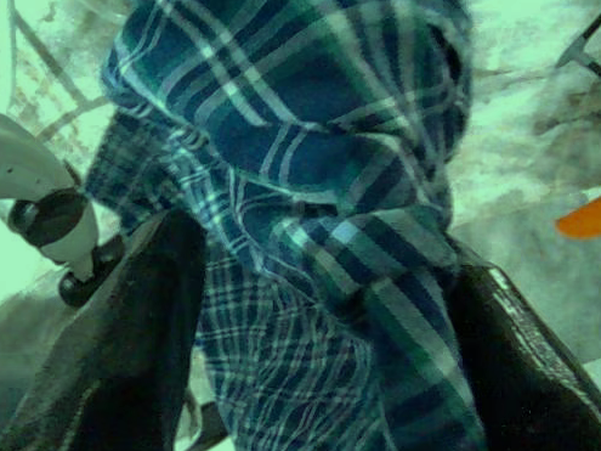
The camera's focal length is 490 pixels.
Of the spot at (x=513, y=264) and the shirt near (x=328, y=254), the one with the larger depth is the spot at (x=513, y=264).
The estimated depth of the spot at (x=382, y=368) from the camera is 64 mm.
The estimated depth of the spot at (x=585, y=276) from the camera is 885 mm.
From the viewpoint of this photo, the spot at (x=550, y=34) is 1068 mm away.
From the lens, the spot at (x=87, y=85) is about 941 mm away.
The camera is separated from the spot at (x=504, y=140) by 963 mm.
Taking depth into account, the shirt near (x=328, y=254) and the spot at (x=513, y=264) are 893 mm apart.
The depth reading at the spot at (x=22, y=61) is 958 mm.
